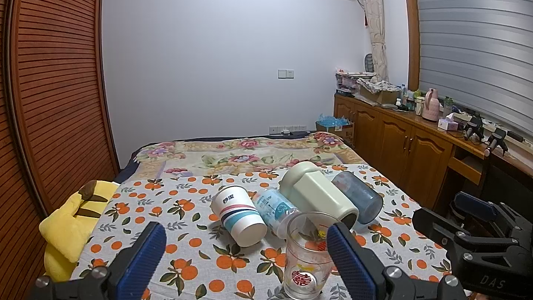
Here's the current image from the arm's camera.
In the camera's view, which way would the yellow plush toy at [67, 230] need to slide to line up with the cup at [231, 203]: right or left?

right

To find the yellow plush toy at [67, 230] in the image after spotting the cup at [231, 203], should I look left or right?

left

